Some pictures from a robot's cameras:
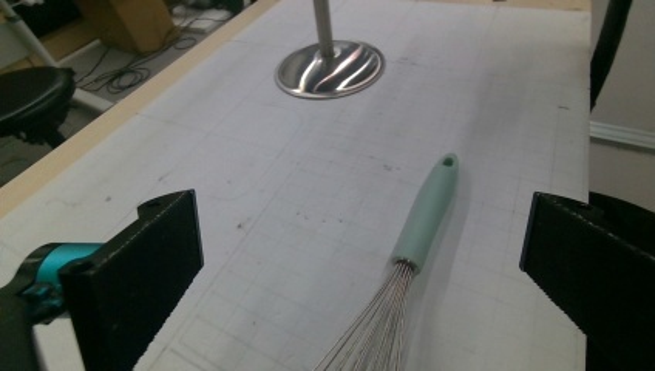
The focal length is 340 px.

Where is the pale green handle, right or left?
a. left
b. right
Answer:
b.
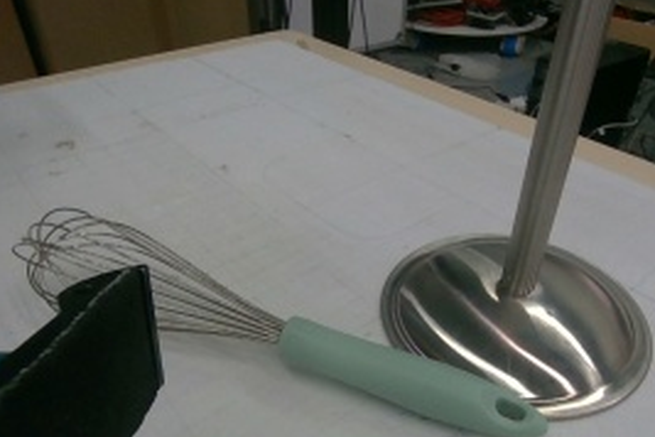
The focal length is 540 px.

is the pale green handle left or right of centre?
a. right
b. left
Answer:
a.
